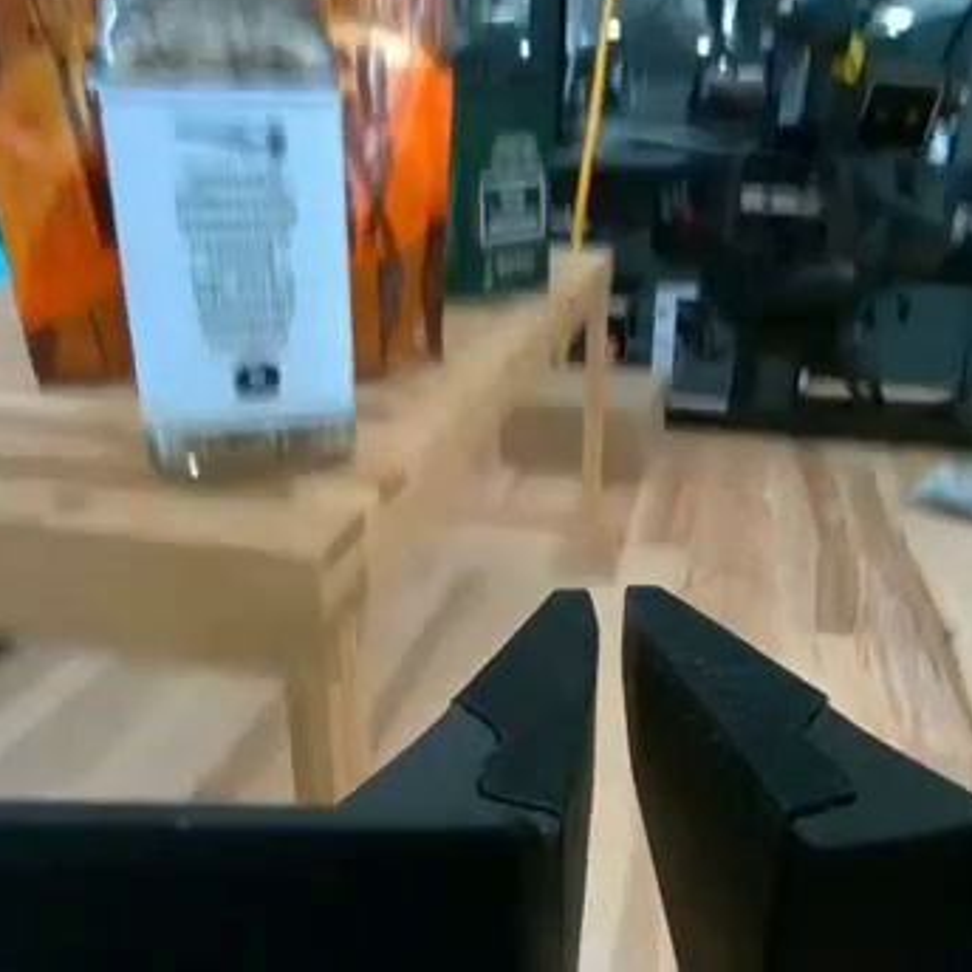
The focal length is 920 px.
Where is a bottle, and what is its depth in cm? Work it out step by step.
Location: (218, 94)
Opposite edges: (117, 219), (343, 208)
Size in pixels = sqrt((343 - 117)**2 + (219 - 208)**2) = 226 px
Real size ~ 4.2 cm
Depth = focal length * real size / size in pixels = 920 * 4.2 / 226 = 17.1 cm
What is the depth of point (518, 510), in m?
0.61
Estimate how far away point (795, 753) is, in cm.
6.5
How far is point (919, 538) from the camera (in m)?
0.57
